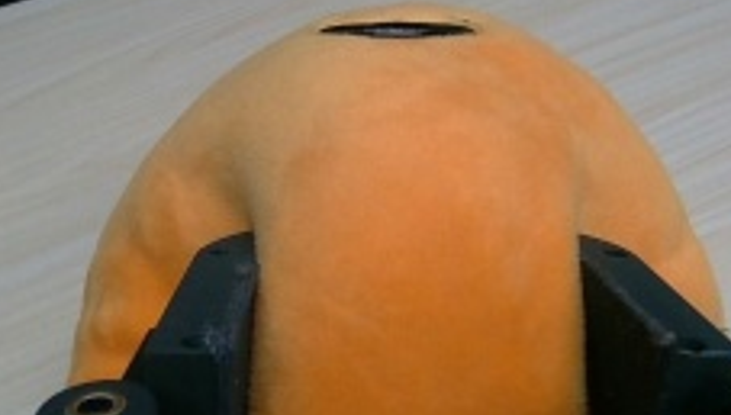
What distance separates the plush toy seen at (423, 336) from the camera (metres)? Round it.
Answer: 0.08 metres
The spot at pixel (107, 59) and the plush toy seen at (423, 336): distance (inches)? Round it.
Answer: 12 inches
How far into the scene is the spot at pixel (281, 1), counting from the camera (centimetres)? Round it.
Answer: 37 centimetres
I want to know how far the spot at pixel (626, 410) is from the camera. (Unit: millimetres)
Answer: 80 millimetres
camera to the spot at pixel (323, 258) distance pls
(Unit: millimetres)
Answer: 82 millimetres
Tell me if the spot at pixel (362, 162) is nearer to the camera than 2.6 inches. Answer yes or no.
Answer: no
